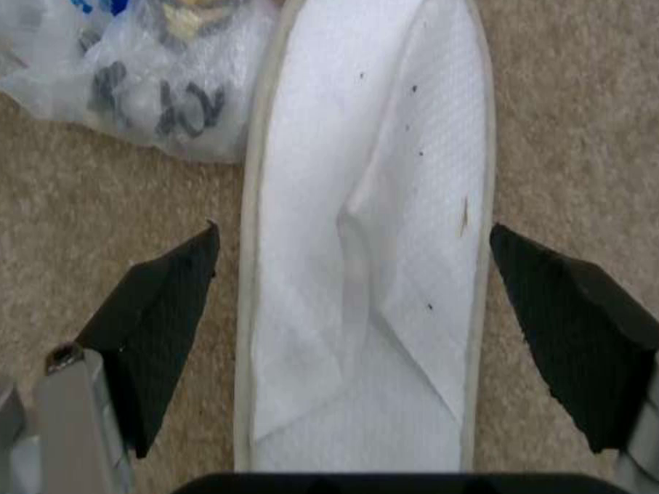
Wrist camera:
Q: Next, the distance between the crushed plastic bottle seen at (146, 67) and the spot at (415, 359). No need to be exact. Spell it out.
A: Fourteen centimetres.
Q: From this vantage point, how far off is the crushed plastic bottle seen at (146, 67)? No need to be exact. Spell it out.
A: Fourteen centimetres.
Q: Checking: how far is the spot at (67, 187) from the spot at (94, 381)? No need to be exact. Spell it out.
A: Fourteen centimetres.
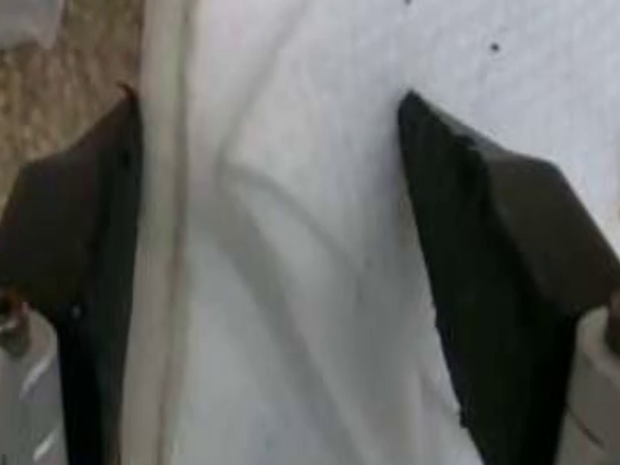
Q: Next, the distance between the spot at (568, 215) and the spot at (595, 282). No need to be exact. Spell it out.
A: One centimetre.
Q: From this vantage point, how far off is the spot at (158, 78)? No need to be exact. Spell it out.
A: Fourteen centimetres.
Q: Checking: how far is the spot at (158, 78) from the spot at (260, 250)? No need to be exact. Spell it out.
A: Three centimetres.
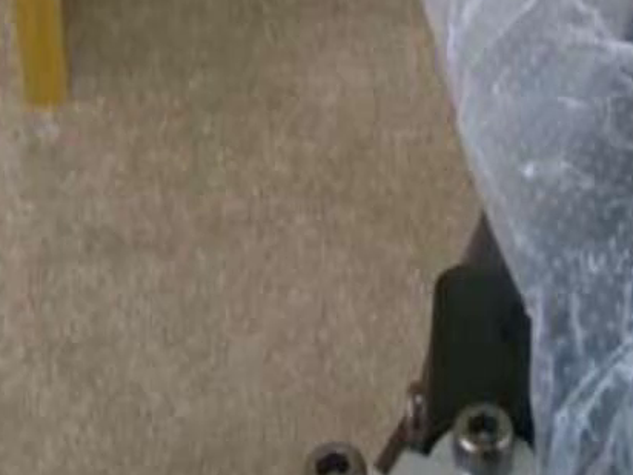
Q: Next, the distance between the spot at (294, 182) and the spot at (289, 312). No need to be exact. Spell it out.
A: Nine centimetres.
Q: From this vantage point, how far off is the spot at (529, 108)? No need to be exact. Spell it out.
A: Ten centimetres.
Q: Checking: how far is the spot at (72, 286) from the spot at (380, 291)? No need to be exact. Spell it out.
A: Nineteen centimetres.
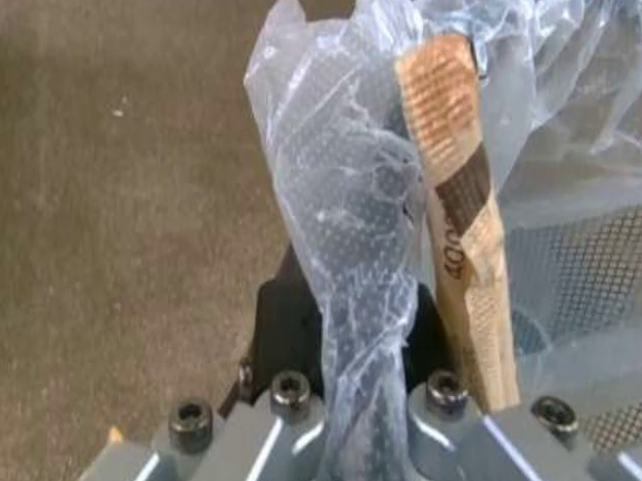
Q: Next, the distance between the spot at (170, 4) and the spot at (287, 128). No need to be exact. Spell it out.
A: Seventy-two centimetres.
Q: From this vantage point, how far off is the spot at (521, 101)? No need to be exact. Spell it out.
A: Fourteen centimetres.
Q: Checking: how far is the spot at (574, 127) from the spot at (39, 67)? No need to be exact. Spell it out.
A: Sixty-one centimetres.
